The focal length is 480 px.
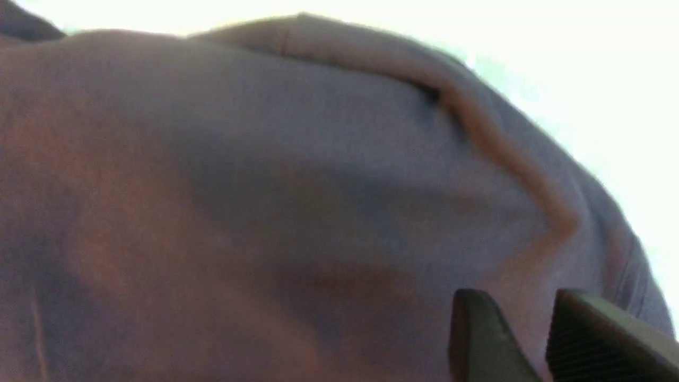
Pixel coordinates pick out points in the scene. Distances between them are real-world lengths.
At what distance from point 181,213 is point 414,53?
0.100 metres

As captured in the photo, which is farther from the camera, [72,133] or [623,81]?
[623,81]

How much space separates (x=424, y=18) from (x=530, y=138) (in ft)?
0.196

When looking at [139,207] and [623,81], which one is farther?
[623,81]

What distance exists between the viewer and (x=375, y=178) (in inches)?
6.75

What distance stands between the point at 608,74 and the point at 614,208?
0.174 ft

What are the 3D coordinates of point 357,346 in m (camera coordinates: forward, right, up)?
(0.178, 0.003, -0.054)

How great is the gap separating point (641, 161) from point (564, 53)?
5.4 centimetres

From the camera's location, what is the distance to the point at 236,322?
17.3 cm

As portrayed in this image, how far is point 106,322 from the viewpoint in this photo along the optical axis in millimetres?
169

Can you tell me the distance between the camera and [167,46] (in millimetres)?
163

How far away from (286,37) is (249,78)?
22 mm

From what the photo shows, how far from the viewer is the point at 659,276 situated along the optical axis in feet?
0.657

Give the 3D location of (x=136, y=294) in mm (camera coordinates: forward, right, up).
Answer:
(168, -74, -33)

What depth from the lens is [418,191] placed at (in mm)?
174

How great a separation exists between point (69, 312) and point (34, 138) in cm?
5.9

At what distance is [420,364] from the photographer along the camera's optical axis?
0.585 ft

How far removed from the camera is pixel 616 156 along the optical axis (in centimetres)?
19.4

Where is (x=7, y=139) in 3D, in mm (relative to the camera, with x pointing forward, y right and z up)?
(153, -109, 19)

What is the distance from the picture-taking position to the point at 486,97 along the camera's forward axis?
174 mm
